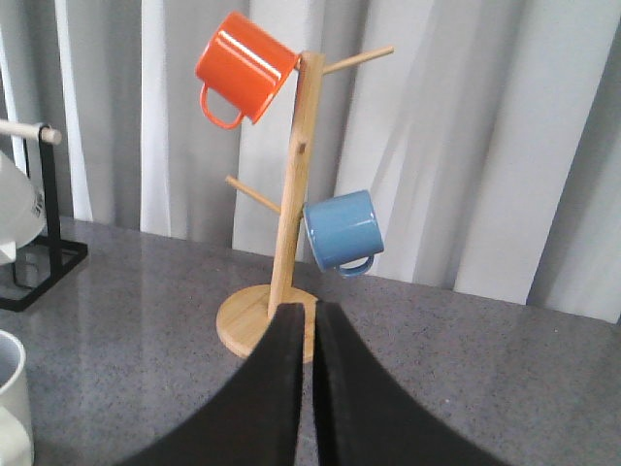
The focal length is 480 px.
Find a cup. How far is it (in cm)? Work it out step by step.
Position in the image: (342, 223)
Edges: (310, 245), (378, 227)
Apparent size = sqrt((378 - 310)^2 + (245 - 227)^2) = 70 px
Physical size ≈ 6.9 cm
Depth = focal length * physical size / apparent size = 480 * 6.9 / 70 = 47.3 cm
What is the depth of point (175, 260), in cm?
63.5
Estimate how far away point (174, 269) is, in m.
0.62
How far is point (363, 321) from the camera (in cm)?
56.6
